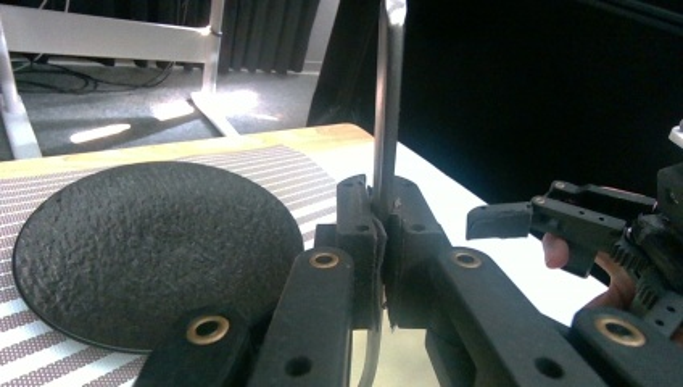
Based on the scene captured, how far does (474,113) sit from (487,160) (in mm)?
163

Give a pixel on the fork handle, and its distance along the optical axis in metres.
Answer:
(387, 121), 0.083 metres

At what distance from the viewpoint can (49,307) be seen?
214 millimetres

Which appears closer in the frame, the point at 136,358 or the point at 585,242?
the point at 585,242

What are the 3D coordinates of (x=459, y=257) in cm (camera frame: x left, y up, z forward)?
(-2.5, -1.3, 7.3)

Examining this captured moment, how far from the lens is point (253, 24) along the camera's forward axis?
223.3cm

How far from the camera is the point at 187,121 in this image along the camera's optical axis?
1.69 metres

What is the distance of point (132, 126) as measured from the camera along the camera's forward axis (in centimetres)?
151.7

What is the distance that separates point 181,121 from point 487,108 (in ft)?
4.44

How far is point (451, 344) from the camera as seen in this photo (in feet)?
0.22

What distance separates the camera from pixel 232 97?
2.04 metres

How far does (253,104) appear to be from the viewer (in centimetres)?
206.4

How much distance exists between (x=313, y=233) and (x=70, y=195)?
0.713ft

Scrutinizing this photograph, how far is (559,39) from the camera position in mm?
972

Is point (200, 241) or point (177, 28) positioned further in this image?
point (177, 28)

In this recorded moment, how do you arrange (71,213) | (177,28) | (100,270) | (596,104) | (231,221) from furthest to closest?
(177,28), (596,104), (231,221), (71,213), (100,270)

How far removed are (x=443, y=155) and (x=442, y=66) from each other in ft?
1.01

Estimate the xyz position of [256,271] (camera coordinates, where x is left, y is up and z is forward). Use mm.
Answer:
(72, -65, 296)
